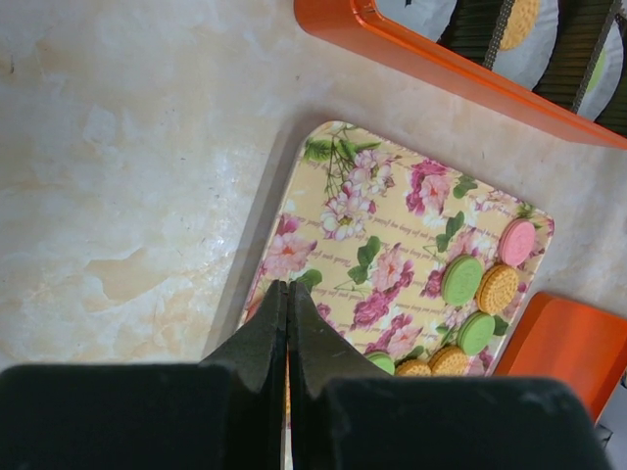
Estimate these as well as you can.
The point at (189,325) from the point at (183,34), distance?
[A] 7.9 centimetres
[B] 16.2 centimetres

[B]

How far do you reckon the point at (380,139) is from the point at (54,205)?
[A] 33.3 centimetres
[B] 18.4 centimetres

[B]

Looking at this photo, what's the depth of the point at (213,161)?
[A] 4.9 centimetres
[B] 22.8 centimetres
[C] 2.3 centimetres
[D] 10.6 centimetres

[B]

